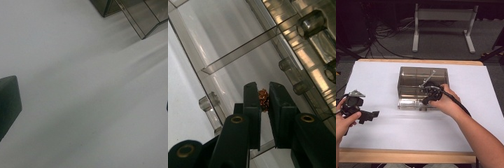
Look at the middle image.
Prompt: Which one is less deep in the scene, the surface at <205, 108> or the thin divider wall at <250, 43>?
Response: The surface at <205, 108>

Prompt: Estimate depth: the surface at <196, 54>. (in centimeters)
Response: About 16.7 cm

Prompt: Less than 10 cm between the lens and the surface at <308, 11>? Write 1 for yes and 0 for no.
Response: 1

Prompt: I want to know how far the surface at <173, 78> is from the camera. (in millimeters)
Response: About 165 mm

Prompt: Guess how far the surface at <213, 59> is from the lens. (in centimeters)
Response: About 16.5 cm

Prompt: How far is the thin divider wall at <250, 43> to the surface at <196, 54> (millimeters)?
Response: About 61 mm

